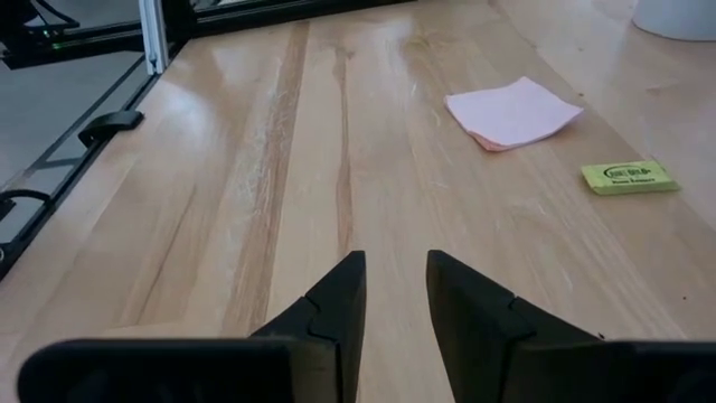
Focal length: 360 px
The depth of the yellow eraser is 20.9 centimetres.
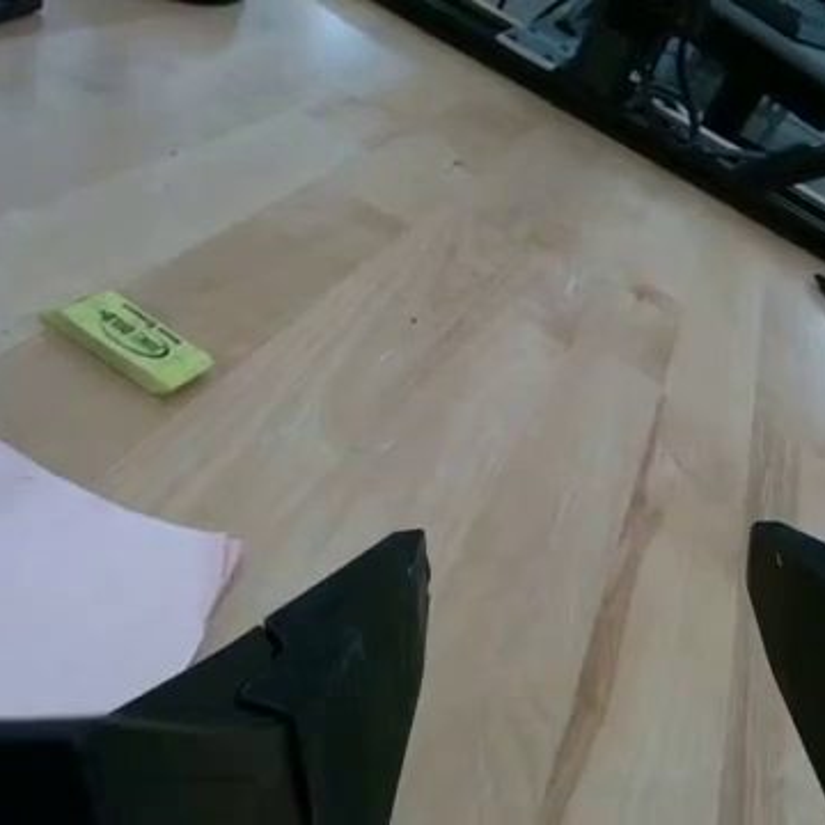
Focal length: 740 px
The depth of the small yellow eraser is 22.2 centimetres.
